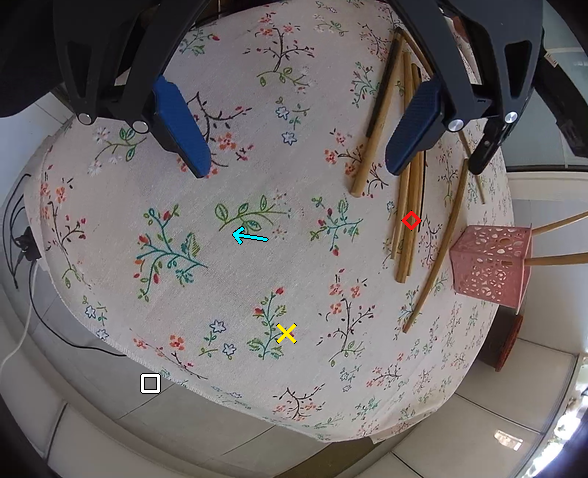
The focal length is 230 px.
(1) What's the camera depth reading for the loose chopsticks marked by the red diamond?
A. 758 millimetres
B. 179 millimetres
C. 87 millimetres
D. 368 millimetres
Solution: B
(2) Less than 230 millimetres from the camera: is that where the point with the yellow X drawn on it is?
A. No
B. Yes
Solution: B
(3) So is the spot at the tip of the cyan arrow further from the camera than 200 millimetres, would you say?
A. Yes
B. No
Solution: B
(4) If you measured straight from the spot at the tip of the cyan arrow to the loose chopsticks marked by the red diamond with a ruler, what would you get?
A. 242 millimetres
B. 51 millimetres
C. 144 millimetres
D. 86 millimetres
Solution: C
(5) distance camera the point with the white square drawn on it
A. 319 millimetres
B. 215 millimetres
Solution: A
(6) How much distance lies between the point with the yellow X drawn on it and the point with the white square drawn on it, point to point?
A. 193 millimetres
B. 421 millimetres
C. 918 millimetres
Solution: B
